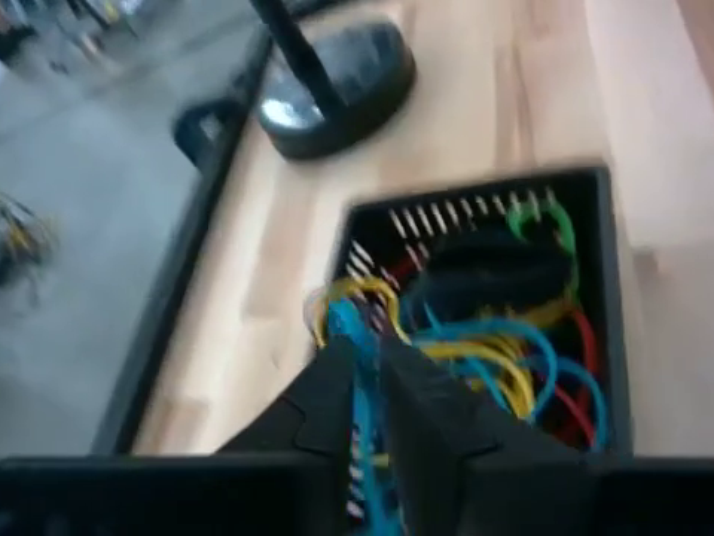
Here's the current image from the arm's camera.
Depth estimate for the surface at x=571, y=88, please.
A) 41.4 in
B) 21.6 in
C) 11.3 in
C
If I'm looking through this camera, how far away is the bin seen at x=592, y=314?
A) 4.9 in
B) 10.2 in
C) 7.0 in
C
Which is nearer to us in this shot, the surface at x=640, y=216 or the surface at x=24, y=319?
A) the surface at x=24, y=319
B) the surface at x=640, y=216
B
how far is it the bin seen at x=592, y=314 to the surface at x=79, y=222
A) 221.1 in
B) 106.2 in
B
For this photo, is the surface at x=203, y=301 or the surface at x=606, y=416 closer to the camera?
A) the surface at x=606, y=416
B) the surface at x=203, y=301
A
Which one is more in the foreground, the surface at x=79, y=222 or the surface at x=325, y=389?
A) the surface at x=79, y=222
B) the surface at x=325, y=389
B
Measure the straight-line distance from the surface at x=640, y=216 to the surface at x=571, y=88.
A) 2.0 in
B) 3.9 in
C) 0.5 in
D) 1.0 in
B
